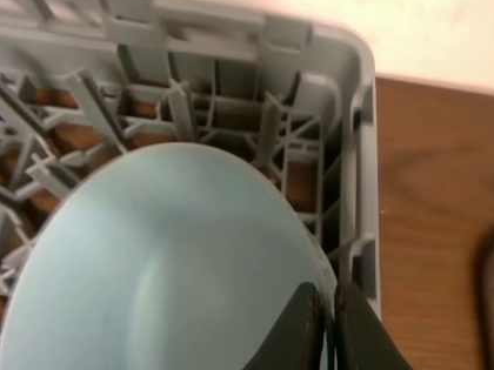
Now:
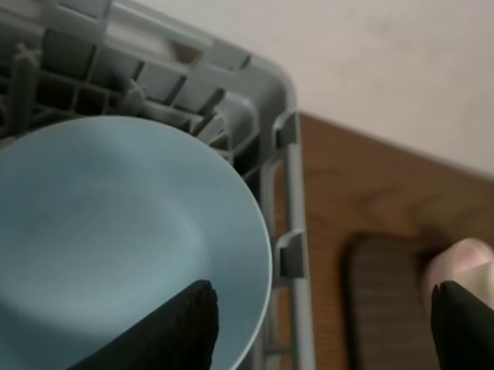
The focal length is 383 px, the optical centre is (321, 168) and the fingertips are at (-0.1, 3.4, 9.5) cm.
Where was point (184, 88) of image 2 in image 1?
[260, 78]
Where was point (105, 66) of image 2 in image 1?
[182, 69]
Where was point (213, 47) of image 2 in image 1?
[266, 26]
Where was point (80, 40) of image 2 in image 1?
[148, 49]
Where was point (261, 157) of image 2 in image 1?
[343, 145]
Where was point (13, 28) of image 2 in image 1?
[94, 51]
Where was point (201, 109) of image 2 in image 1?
[288, 97]
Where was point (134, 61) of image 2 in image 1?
[207, 59]
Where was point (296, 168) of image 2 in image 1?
[370, 155]
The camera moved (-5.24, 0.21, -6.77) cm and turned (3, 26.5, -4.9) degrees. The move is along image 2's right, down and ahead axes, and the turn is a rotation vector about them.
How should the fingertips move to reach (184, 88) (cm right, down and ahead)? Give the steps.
Match in image 1: (260, 78)
Lens distortion: small
Corrected for the turn = (260, 78) rotated by (-3, -26.5, 4.9) degrees = (60, 69)
Parallax in x = 60 - 184 = -124 px
Pixels from centre = 60 - 321 = -261 px
Depth = (focal length * move right - pixels from centre * move ahead) / parallax = (383 * (-5.24) - (-261) * (-6.77)) / (-124) = (-2006.92 - 1766.97) / (-124) = -3773.89 / (-124) = 30.4 cm
Right of the camera = (x - centre x) * depth / focal length = (184 - 321) * 30.4 / 383 = -10.9 cm
Down from the camera = (y - centre y) * depth / focal length = (88 - 168) * 30.4 / 383 = -6.3 cm
Offset = (right, down, depth) - fingertips = (-10.9, -6.3, 30.4) - (-0.1, 3.4, 9.5) = (-10.8, -9.7, 20.9) cm
Is that point where the fingertips would close? no
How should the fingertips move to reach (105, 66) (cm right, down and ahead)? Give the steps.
Match in image 1: (182, 69)
Lens distortion: small
Corrected for the turn = (182, 69) rotated by (-3, -26.5, 4.9) degrees = (-63, 35)
Parallax in x = -63 - 105 = -168 px
Pixels from centre = -63 - 321 = -384 px
Depth = (focal length * move right - pixels from centre * move ahead) / parallax = (383 * (-5.24) - (-384) * (-6.77)) / (-168) = (-2006.92 - 2599.68) / (-168) = -4606.6 / (-168) = 27.4 cm
Right of the camera: about -15.6 cm
Down from the camera: about -7.4 cm
Offset = (right, down, depth) - fingertips = (-15.6, -7.4, 27.4) - (-0.1, 3.4, 9.5) = (-15.5, -10.8, 17.9) cm
Is that point where the fingertips would close? no
